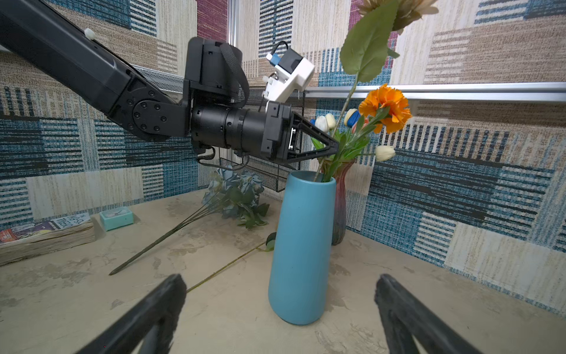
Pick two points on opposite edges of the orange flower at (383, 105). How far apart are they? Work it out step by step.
Real size: about 7.4 cm
Edges: (372, 90), (401, 129)
Size in pixels = sqrt((401 - 372)^2 + (129 - 90)^2) = 49 px
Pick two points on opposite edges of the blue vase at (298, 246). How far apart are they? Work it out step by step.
Real size: about 8.2 cm
Edges: (275, 244), (330, 251)
Size in pixels = sqrt((330 - 275)^2 + (251 - 244)^2) = 55 px
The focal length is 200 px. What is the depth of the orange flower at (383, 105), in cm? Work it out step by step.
Distance from the camera = focal length * real size / size in pixels = 200 * 7.4 / 49 = 30.2 cm
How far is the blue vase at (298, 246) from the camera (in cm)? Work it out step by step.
Distance from the camera = focal length * real size / size in pixels = 200 * 8.2 / 55 = 29.8 cm
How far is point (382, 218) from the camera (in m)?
0.591
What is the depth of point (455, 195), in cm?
48.1
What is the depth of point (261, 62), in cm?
78.7
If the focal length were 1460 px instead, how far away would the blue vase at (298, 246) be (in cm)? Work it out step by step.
Distance from the camera = focal length * real size / size in pixels = 1460 * 8.2 / 55 = 217.7 cm
